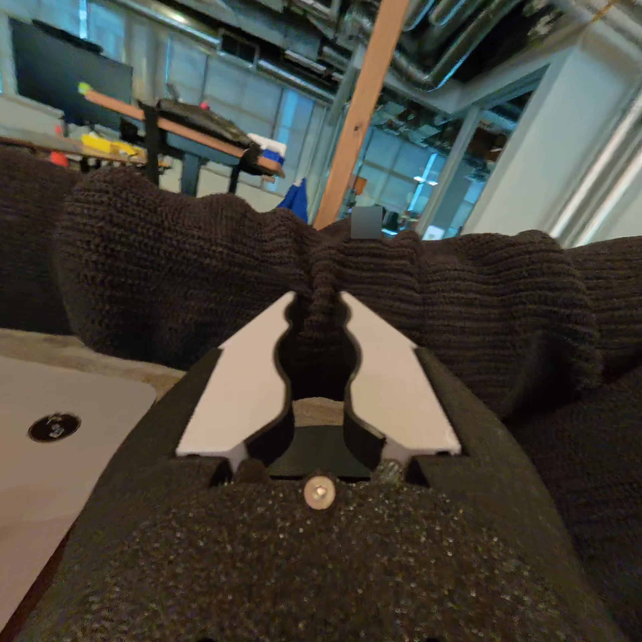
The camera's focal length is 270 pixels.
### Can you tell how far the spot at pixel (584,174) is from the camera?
Somewhere near 2.02 m.

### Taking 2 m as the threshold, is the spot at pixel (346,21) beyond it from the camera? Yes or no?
yes

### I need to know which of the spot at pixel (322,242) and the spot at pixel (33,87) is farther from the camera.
It would be the spot at pixel (33,87).

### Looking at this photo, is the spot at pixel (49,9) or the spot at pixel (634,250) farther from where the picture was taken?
I'd go with the spot at pixel (49,9).

